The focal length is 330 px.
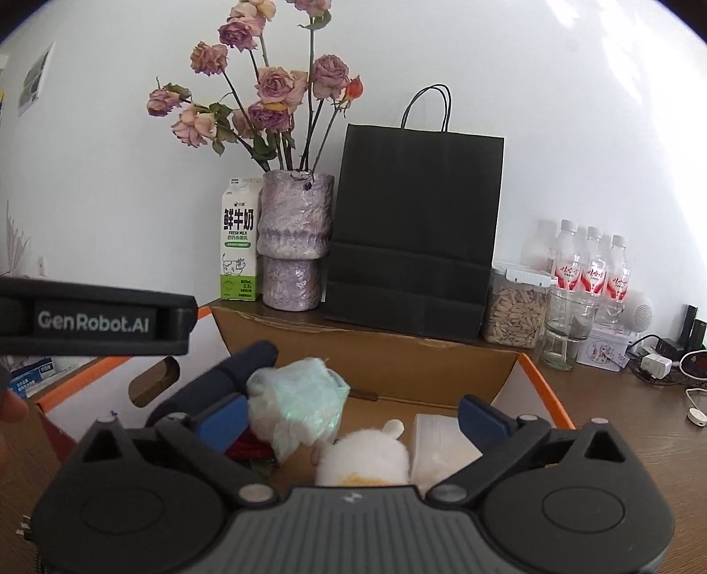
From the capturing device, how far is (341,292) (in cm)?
53.2

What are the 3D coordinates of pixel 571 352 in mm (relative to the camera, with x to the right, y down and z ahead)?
(335, 52, 423)

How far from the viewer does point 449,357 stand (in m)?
0.302

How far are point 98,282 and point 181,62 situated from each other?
72.8cm

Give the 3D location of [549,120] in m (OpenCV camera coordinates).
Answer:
(0.370, -0.375, 0.455)

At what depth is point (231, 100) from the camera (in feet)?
1.892

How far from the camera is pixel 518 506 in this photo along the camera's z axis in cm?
4.8

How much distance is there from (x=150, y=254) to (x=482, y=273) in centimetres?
79.9

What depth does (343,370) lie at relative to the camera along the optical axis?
328 millimetres

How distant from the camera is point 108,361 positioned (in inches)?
7.67

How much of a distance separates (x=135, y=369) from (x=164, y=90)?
20.13 inches

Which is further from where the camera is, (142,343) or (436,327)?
(436,327)

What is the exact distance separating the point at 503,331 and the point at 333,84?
461mm

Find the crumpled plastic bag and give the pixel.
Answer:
[296, 406]

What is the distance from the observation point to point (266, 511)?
0.049 m

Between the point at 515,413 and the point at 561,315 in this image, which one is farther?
the point at 561,315

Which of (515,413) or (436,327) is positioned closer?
(515,413)

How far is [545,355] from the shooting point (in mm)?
444

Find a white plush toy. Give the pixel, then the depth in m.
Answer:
(363, 459), 0.173 m
